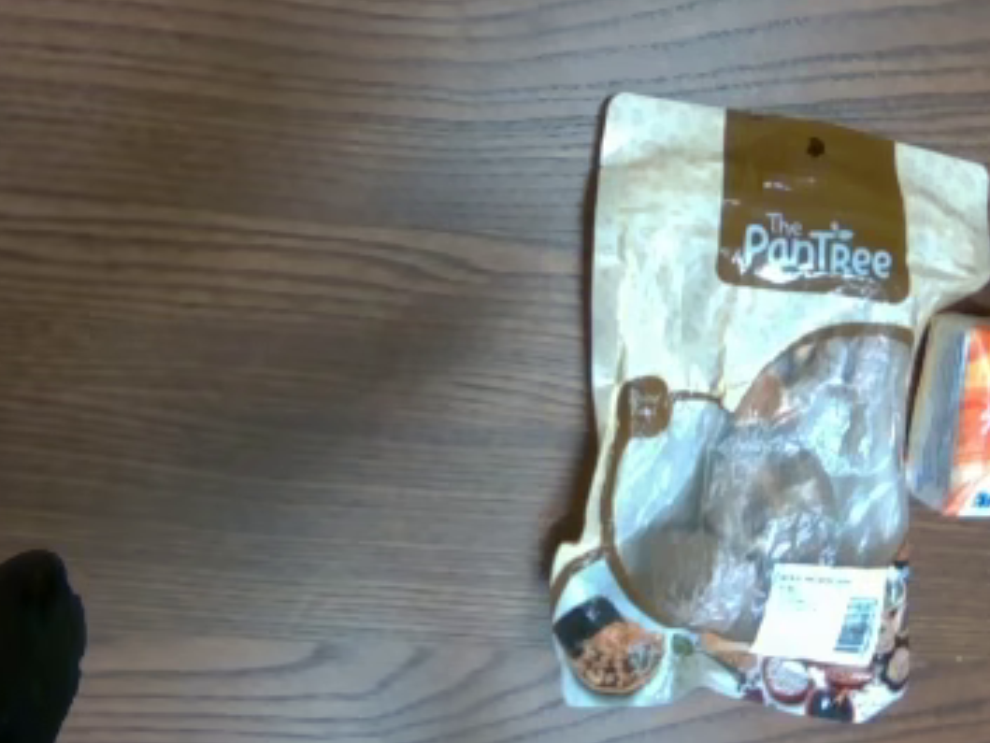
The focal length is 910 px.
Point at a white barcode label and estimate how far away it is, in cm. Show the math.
Pixel: (823, 612)
Edge pixels: (813, 661), (825, 566)
Span in pixels = sqrt((825 - 813)^2 + (661 - 566)^2) = 96 px
Real span: about 3.6 cm
Depth = focal length * real span / span in pixels = 910 * 3.6 / 96 = 34.1 cm
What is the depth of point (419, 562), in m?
0.349
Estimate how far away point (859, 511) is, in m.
0.339
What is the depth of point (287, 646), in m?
0.348
